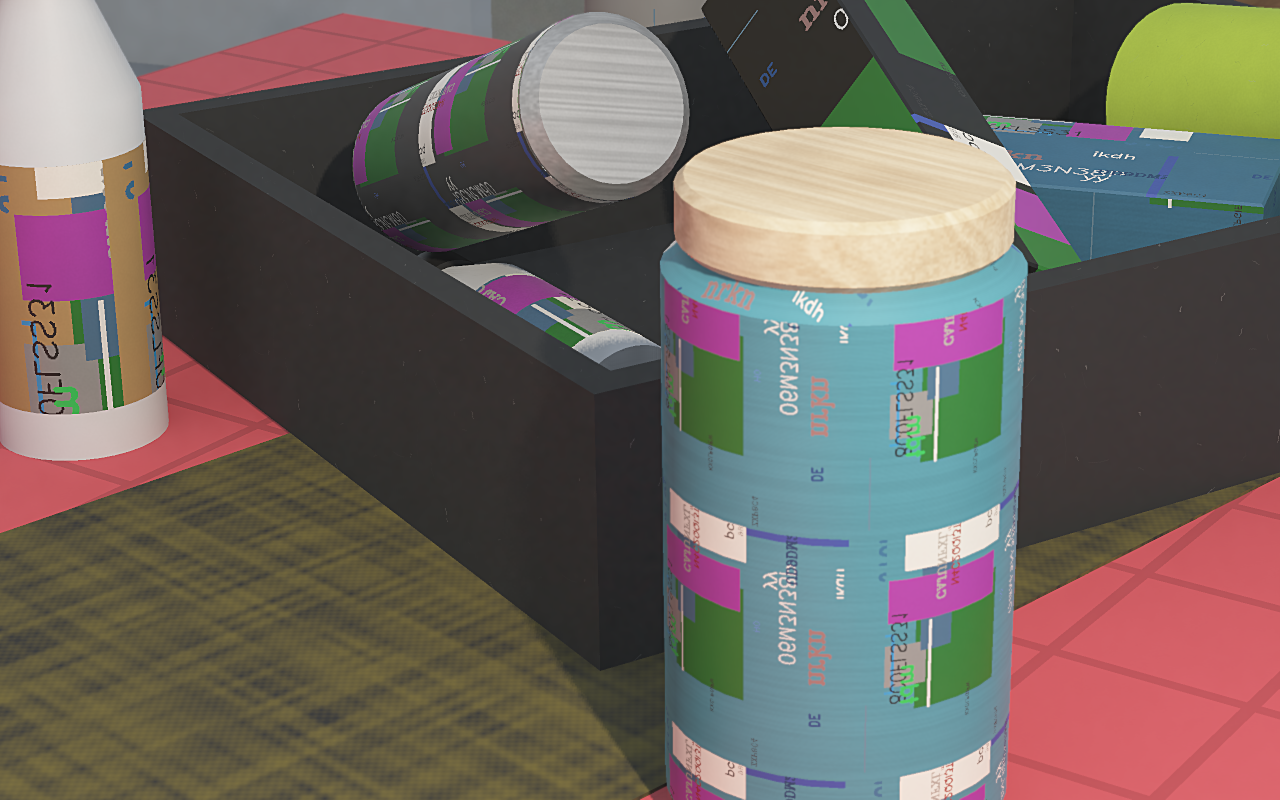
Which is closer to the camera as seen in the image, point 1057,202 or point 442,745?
point 442,745

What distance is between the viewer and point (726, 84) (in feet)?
3.312

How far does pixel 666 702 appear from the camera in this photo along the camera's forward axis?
61.6 cm

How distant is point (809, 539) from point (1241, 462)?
0.871 feet

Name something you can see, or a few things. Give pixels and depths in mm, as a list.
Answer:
- jar [840,468]: 558 mm

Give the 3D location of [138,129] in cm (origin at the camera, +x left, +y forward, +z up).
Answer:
(14.8, 80.9, 8.0)

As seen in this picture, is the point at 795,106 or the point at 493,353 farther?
the point at 795,106

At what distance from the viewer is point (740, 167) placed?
58.0 cm

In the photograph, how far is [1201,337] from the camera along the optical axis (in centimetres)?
76.7

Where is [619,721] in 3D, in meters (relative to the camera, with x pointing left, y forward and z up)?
(0.005, 0.667, -0.078)

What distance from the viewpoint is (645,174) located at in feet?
2.512

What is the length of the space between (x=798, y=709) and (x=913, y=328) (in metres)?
0.088

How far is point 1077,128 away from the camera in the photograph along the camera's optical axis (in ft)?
2.939

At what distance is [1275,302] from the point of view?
778 mm

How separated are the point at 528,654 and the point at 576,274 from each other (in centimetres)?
28.5

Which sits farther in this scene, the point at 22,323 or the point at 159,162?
the point at 159,162

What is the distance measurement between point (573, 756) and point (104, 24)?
283mm

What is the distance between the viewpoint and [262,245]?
82.8cm
